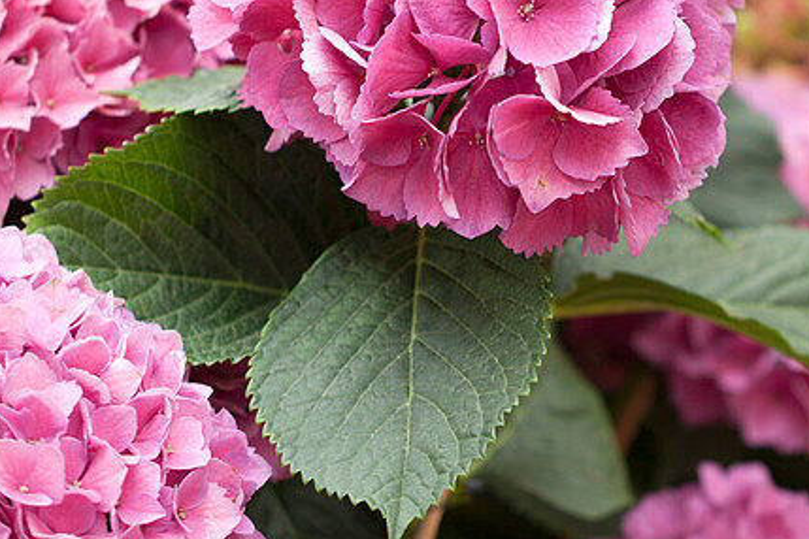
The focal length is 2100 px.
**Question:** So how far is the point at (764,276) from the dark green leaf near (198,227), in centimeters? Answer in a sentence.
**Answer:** The distance from the point at (764,276) to the dark green leaf near (198,227) is 17.5 centimeters.

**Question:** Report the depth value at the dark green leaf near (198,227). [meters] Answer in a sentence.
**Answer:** The dark green leaf near (198,227) is at a depth of 0.542 meters.

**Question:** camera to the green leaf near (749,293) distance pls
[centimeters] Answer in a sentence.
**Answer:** The camera sees the green leaf near (749,293) at a depth of 61.4 centimeters.

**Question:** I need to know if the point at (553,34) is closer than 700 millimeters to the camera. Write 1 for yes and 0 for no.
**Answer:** 1

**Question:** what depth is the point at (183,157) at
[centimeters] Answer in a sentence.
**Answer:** From the lens, the point at (183,157) is about 54.1 centimeters away.

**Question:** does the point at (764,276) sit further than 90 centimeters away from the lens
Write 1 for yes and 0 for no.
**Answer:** 0

